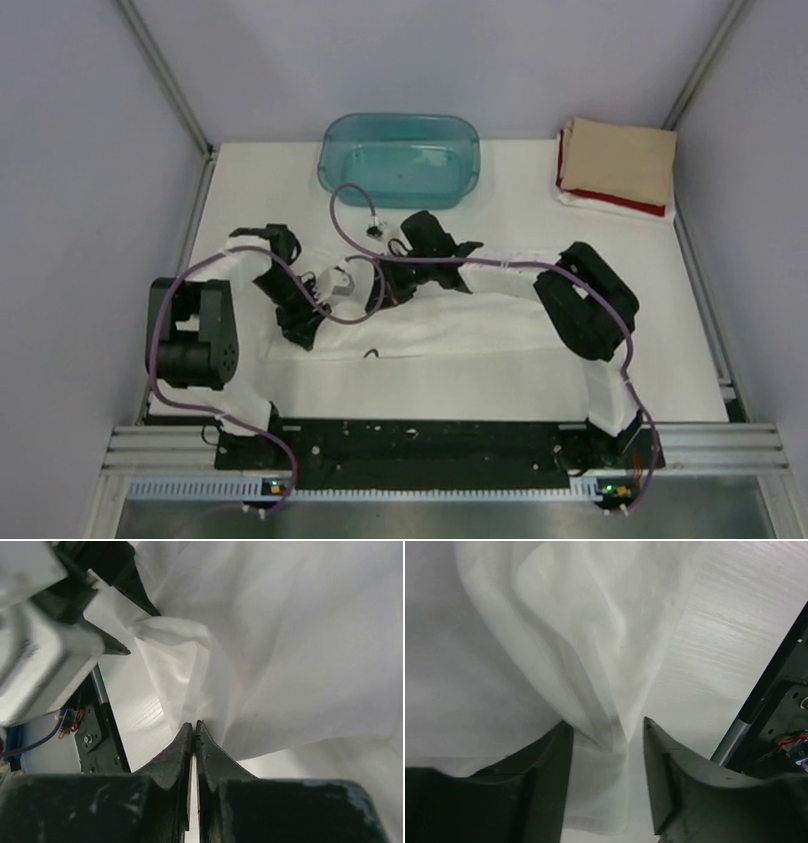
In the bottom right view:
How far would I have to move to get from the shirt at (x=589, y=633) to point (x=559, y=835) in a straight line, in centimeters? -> About 9.5 cm.
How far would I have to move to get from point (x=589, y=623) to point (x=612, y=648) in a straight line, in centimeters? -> About 2.4 cm.
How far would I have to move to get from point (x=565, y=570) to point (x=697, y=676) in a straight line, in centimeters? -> About 12.1 cm.
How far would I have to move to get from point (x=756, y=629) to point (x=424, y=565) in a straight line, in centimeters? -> About 20.2 cm.
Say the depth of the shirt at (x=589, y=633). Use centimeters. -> About 13.0 cm.
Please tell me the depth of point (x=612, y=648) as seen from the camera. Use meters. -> About 0.149 m.
